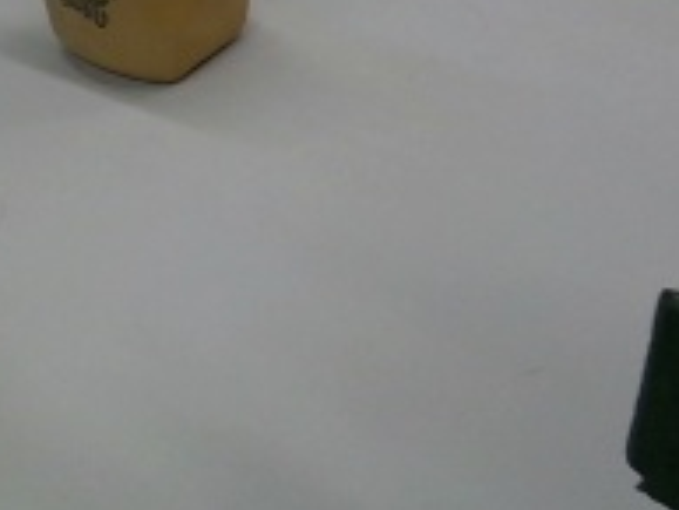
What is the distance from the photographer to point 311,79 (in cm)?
29.8

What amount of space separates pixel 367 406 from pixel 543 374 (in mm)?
45

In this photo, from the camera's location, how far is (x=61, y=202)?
246mm

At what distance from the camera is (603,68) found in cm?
30.1

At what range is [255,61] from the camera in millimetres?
306

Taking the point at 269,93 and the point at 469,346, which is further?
the point at 269,93

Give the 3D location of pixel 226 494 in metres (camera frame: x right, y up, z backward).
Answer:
(-0.026, -0.056, -0.176)

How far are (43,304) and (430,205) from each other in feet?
0.40

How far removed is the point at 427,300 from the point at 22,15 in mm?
241

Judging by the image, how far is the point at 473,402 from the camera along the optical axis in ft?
0.65

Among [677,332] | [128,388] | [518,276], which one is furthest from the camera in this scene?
[518,276]

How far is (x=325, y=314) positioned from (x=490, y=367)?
0.04 m

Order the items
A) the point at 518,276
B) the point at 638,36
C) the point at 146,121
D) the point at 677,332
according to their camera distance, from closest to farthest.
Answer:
the point at 677,332 → the point at 518,276 → the point at 146,121 → the point at 638,36

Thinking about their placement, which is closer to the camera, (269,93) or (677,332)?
(677,332)

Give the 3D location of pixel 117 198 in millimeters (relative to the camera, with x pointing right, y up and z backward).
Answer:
(-74, 19, -248)

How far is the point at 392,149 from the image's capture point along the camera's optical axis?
0.875 ft

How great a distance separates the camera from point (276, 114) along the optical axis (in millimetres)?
282

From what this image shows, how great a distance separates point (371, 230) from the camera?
9.41 inches

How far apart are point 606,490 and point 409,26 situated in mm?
206

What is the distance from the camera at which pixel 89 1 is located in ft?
0.89

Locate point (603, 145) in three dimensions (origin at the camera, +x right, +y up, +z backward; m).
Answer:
(0.083, 0.035, -0.269)

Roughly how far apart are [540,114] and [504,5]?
0.250ft

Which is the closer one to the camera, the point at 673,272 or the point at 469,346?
the point at 469,346
